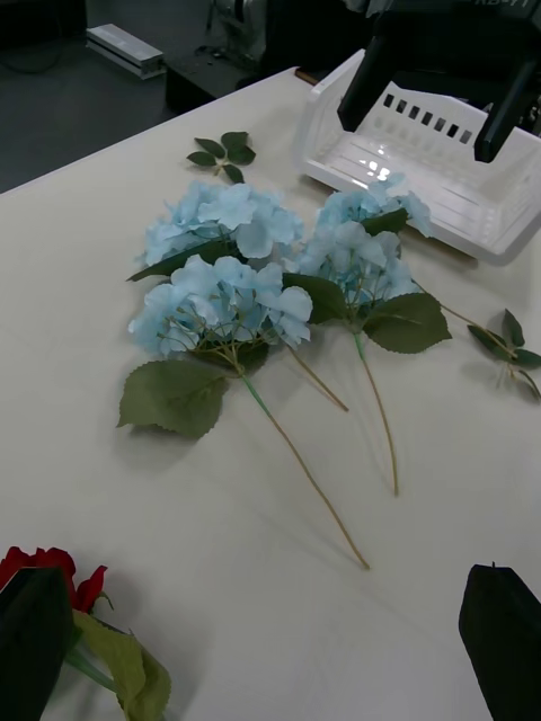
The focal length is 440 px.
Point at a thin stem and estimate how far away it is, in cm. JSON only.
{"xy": [248, 384], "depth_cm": 43.8}
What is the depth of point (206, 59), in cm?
221.0
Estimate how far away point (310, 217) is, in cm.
63.5
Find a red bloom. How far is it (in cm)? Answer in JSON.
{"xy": [87, 594], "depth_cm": 27.9}
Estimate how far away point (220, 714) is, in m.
0.29
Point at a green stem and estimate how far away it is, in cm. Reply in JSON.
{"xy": [335, 399], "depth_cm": 45.9}
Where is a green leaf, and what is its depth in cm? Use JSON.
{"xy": [186, 399], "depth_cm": 40.7}
